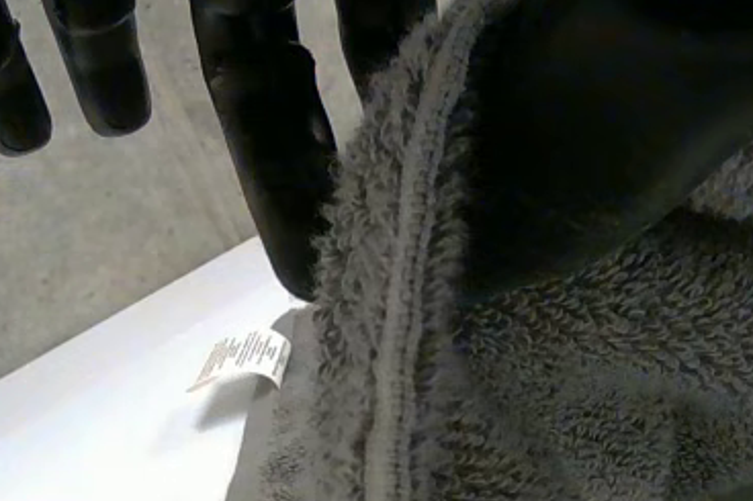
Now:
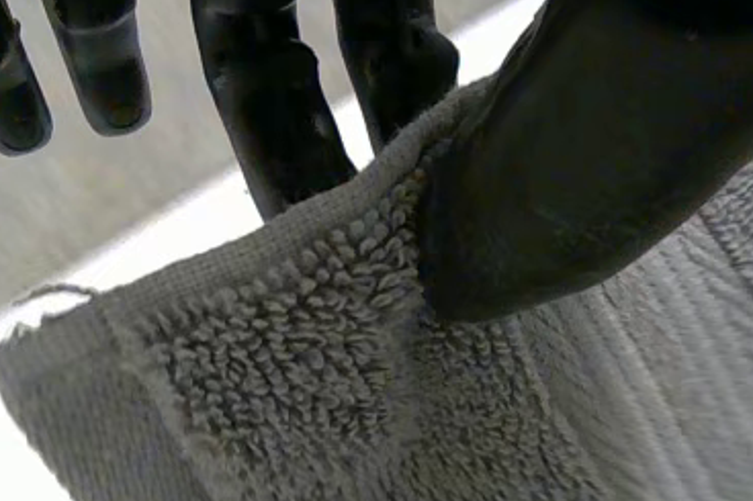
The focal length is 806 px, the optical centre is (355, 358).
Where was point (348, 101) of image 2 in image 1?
[176, 282]
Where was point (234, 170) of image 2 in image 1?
[53, 351]
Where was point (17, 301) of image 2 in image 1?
out of view
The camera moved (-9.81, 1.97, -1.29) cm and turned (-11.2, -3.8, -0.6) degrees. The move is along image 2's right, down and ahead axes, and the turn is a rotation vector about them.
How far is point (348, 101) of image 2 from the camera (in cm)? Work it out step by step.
In image 1: (176, 282)
Lens distortion: small
With the camera's turn undone = (176, 282) rotated by (11.2, 3.8, 0.6) degrees = (227, 118)
Parallax in x = 227 − 348 = -121 px
Pixels from centre = 227 − 355 = -128 px
Depth = (focal length × move right − pixels from centre × move ahead) ÷ parallax = (806 × (-9.81) − (-128) × (-1.29)) ÷ (-121) = (-7906.86 − 165.12) ÷ (-121) = -8071.98 ÷ (-121) = 66.7 cm
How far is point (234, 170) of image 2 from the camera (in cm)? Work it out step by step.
In image 1: (53, 351)
Lens distortion: small
With the camera's turn undone = (53, 351) rotated by (11.2, 3.8, 0.6) degrees = (108, 190)
Parallax in x = 108 − 234 = -126 px
Pixels from centre = 108 − 355 = -247 px
Depth = (focal length × move right − pixels from centre × move ahead) ÷ parallax = (806 × (-9.81) − (-247) × (-1.29)) ÷ (-126) = (-7906.86 − 318.63) ÷ (-126) = -8225.49 ÷ (-126) = 65.3 cm
